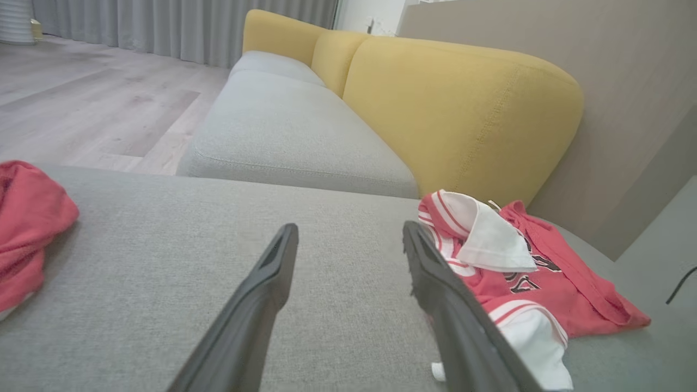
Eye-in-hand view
### How much distance separates the camera from the garment at pixel column 523, row 262? Reply in plain English.
That's 12.5 in.

### Not the pixel distance, the real one: how far is the garment at pixel column 523, row 262 from the spot at pixel column 317, row 199? Reply in plain English.
Looks like 11.0 in.

### Which is nearer in depth, the spot at pixel column 421, row 175 or the spot at pixel column 258, row 20? Reply in plain English.
Should be the spot at pixel column 421, row 175.

### How far do you reckon the spot at pixel column 120, row 87 is from the spot at pixel column 258, row 20? Reply in plain English.
About 49.5 in, straight-line.

### The spot at pixel column 544, row 135 is how far from the camera? Reply in plain English.
Close to 23.9 in.

### The spot at pixel column 585, row 210 is how far from the camera? Reply in plain English.
Somewhere near 25.3 in.

### Is it the case that the spot at pixel column 317, row 199 lies farther from the camera than the spot at pixel column 120, row 87? (Y/N)
N

### What's the spatial distance between the spot at pixel column 581, row 294 and the spot at pixel column 544, row 135? Reply in plain English.
approx 16.5 in

